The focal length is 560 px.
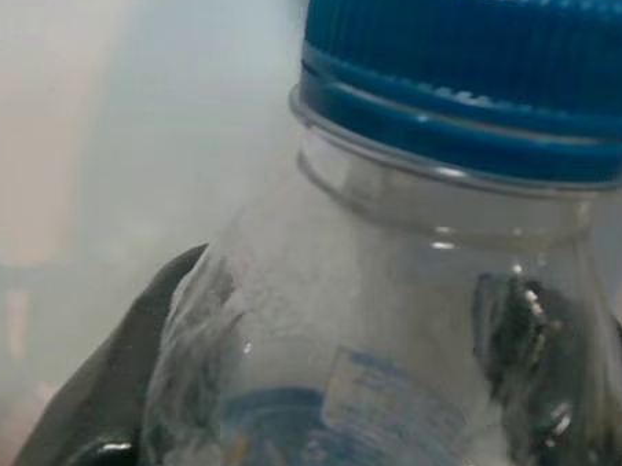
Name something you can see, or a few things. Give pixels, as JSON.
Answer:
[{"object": "clear water bottle", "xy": [419, 351]}]

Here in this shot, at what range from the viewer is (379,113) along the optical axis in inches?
2.41

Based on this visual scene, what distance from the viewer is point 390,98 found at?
2.35 inches

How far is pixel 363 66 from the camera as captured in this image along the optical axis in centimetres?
6.0

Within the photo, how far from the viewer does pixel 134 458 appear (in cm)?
6.2

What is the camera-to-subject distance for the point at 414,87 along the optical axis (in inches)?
2.30

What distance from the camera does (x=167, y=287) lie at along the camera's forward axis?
0.076 metres

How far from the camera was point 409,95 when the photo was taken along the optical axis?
0.059 meters

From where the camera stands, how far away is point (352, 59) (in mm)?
60
